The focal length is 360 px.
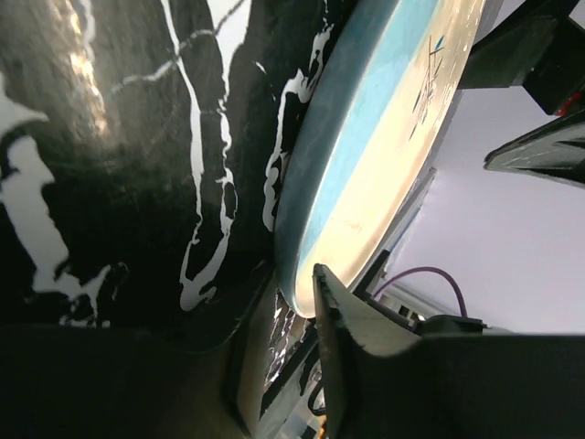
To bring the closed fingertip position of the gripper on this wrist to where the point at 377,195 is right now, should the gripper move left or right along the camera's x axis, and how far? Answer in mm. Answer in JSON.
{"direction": "right", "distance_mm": 58}

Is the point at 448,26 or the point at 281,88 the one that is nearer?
the point at 281,88

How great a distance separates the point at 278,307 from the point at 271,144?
0.109 metres

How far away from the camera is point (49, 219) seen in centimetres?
5.9

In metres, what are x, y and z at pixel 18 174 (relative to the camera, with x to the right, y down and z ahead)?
(-0.040, -0.007, 0.052)

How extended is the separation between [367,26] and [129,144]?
2.97 inches

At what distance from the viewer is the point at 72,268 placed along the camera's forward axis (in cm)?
6.8

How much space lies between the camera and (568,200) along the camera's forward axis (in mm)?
515

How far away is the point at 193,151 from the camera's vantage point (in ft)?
0.266

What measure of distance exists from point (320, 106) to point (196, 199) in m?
0.047

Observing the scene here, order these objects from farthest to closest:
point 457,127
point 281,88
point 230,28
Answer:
point 457,127
point 281,88
point 230,28

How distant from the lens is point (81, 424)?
0.029 metres

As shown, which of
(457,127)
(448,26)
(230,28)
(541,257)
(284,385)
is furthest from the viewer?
(541,257)

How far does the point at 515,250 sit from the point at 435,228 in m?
0.136

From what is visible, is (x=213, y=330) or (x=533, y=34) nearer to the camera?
(x=213, y=330)

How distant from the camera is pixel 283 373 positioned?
12.17 inches

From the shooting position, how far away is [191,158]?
82 millimetres

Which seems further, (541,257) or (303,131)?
(541,257)

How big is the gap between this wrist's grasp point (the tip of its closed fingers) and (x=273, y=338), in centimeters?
8.4

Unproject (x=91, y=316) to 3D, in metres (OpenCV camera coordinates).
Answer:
(-0.044, 0.021, 0.078)

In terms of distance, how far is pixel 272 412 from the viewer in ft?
1.051

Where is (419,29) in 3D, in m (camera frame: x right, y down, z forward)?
(0.055, -0.085, 0.155)

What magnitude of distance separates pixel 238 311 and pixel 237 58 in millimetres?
60

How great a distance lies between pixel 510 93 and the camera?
481 millimetres

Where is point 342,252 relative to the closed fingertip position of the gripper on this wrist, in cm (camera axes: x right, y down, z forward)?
(3.3, 0.0, 8.1)

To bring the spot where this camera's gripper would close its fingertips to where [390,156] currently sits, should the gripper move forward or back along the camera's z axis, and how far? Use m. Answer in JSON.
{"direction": "forward", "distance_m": 0.075}

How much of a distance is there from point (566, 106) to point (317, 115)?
23.6 centimetres
